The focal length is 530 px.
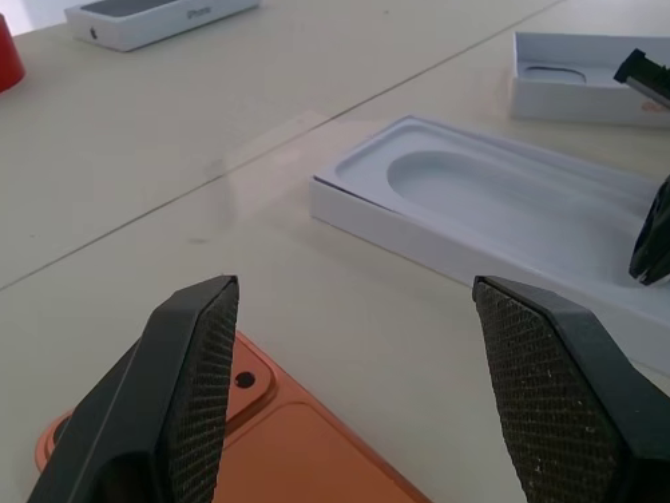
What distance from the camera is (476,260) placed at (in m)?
0.22

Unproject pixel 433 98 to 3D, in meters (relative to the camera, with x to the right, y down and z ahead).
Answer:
(0.069, -0.107, 0.371)

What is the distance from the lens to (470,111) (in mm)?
352

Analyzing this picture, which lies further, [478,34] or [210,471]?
[478,34]

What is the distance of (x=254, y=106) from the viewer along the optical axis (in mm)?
370

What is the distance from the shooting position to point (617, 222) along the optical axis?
0.801 ft

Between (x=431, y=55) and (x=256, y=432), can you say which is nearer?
(x=256, y=432)

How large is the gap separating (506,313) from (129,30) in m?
0.49

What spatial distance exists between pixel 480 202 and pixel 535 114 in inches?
4.25

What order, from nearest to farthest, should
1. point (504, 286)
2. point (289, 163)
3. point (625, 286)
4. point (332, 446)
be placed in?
point (504, 286) → point (332, 446) → point (625, 286) → point (289, 163)

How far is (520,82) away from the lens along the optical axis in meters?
0.33

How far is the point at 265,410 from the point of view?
0.17m

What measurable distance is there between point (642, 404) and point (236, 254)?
20.1 cm

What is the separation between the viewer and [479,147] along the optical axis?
28.1 centimetres

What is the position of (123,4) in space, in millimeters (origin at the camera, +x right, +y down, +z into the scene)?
(-212, -249, 513)

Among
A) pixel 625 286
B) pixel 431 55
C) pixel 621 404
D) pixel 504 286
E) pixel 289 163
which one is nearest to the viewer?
pixel 621 404

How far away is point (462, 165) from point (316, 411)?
0.17 meters

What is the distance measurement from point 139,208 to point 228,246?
6.4cm

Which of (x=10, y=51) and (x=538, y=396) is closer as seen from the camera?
(x=538, y=396)

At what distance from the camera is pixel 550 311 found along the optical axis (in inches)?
3.09

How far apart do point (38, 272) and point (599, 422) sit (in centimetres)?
24.5

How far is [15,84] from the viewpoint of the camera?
43.9 cm

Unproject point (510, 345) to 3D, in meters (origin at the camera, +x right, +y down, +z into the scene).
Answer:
(0.029, 0.016, 0.089)
